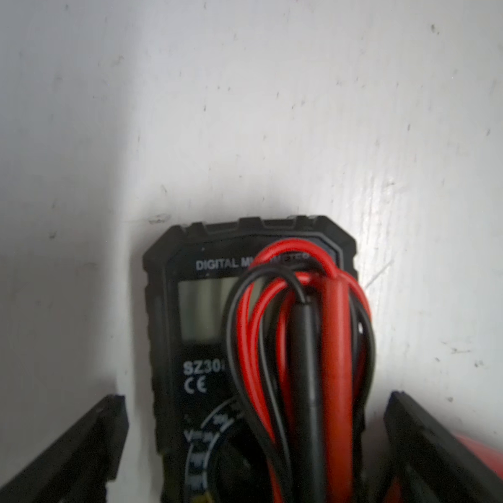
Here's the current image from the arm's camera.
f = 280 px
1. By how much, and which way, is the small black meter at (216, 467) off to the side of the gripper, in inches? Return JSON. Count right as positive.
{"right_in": -0.5}
